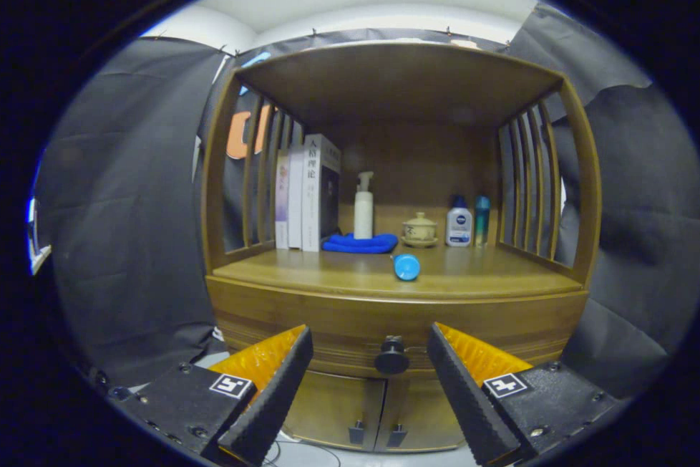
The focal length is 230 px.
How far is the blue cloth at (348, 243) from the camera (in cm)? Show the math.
Physical span ≈ 15.1 cm
Endpoints: (323, 243), (396, 243)
Apparent span = 396 − 323 = 73 px
Depth = focal length × physical span / apparent span = 230 × 15.1 / 73 = 47.6 cm
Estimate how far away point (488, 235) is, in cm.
55.2
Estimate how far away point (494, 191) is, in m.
0.536
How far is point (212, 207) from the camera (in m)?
0.281
